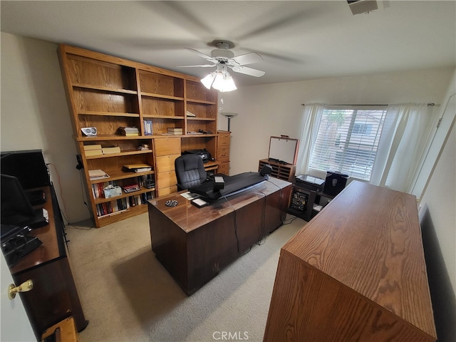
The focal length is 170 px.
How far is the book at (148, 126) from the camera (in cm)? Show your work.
Edges: (147, 119), (148, 135)
Physical size ≈ 25.3 cm
Apparent size = √((148 − 147)² + (135 − 119)²) = 16 px
Distance from the camera = focal length × physical size ÷ apparent size = 170 × 25.3 ÷ 16 = 268.8 cm
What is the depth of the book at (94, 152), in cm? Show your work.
Edges: (84, 153), (102, 151)
Physical size ≈ 23.1 cm
Apparent size = √((102 − 84)² + (153 − 151)²) = 18 px
Distance from the camera = focal length × physical size ÷ apparent size = 170 × 23.1 ÷ 18 = 218.2 cm
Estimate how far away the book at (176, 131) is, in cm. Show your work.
Edges: (167, 131), (183, 131)
Physical size ≈ 28.7 cm
Apparent size = 183 − 167 = 16 px
Distance from the camera = focal length × physical size ÷ apparent size = 170 × 28.7 ÷ 16 = 304.9 cm
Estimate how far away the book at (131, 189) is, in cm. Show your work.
Edges: (122, 190), (140, 186)
Physical size ≈ 27.7 cm
Apparent size = √((140 − 122)² + (190 − 186)²) = 18 px
Distance from the camera = focal length × physical size ÷ apparent size = 170 × 27.7 ÷ 18 = 261.6 cm
